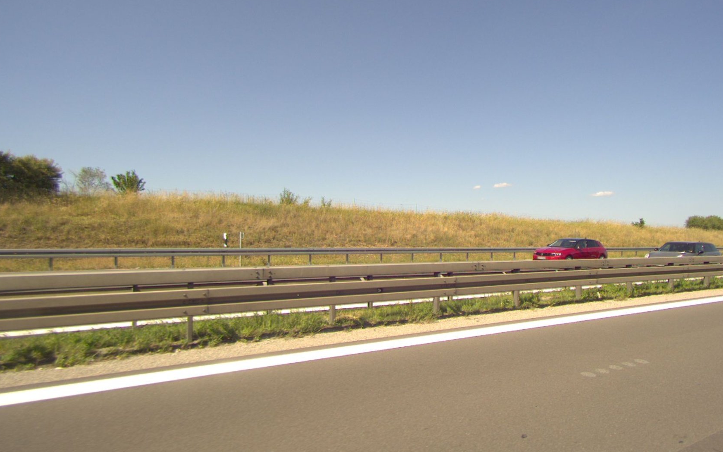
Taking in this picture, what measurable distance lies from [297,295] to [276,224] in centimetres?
1871

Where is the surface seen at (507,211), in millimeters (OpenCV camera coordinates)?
(13242, -1252, 38099)

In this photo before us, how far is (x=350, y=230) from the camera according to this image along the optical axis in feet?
85.0

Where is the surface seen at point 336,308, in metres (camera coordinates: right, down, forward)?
(-0.46, 1.48, 7.91)

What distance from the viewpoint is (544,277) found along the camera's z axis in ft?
27.5

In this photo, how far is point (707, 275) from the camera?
14.0m

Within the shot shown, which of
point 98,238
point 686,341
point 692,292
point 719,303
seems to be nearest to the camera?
point 686,341

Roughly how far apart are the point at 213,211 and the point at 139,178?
17.7ft

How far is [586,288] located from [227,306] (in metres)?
8.29

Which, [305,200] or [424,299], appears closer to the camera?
[424,299]

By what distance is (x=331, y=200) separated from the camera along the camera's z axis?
2902 centimetres

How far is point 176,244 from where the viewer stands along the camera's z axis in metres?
20.3

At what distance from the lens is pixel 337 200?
28465 mm

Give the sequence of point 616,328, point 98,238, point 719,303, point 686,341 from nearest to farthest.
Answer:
point 686,341, point 616,328, point 719,303, point 98,238

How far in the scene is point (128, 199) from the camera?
22.4 metres

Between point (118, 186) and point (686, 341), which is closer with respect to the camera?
point (686, 341)

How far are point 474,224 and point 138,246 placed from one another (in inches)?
905

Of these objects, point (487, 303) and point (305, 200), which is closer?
point (487, 303)

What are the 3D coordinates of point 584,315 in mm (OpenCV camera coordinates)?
(3902, 1502, 7289)

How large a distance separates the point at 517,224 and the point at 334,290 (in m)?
30.8

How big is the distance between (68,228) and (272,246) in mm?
8763

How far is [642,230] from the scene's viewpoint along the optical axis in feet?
140

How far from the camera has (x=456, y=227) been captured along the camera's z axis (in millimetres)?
30398
